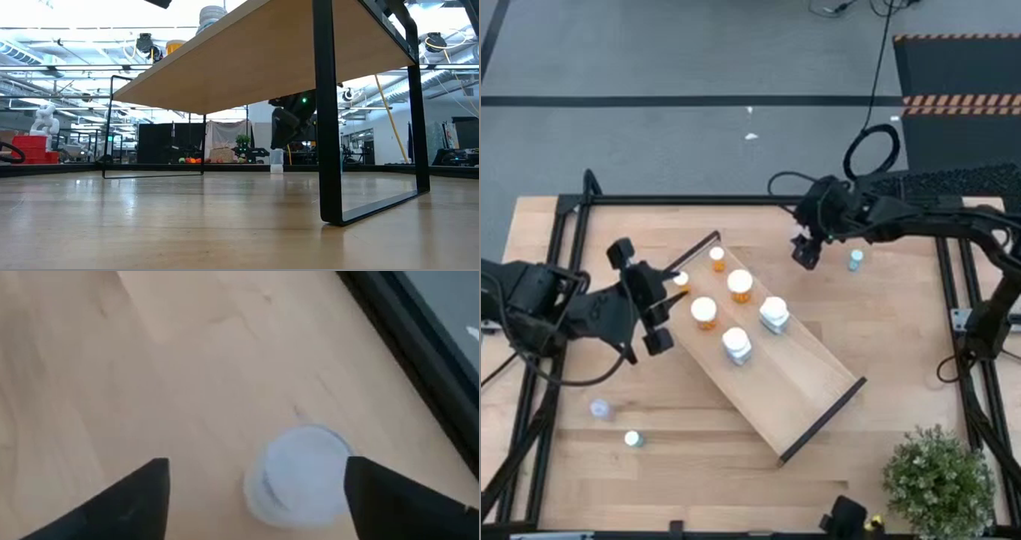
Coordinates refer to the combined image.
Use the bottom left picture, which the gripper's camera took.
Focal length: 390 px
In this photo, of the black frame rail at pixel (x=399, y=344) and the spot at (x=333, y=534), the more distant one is the black frame rail at pixel (x=399, y=344).
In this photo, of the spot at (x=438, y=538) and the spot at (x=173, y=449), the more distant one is the spot at (x=173, y=449).
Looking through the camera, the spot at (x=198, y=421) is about 188 millimeters away.
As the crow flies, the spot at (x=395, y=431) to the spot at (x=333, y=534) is 61 millimeters.
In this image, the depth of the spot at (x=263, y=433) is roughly 191 millimeters.
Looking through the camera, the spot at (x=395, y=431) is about 200 millimeters away.
